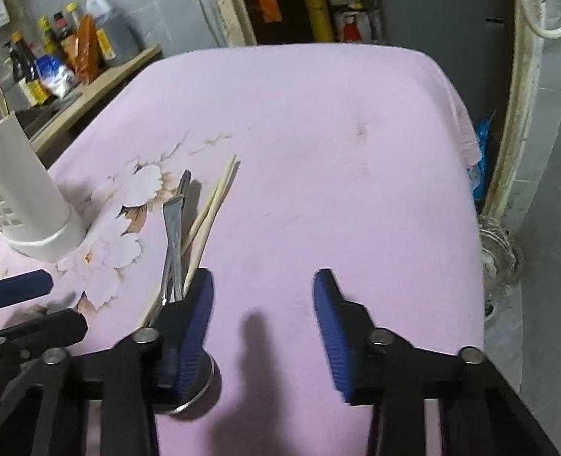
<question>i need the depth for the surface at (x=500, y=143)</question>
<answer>75.9 centimetres</answer>
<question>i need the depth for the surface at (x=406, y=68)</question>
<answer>29.0 centimetres</answer>
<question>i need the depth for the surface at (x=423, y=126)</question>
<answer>22.1 centimetres</answer>
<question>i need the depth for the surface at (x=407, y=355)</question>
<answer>7.5 centimetres</answer>
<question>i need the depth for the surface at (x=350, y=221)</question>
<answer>18.1 centimetres</answer>
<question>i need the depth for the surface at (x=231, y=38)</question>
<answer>66.3 centimetres</answer>
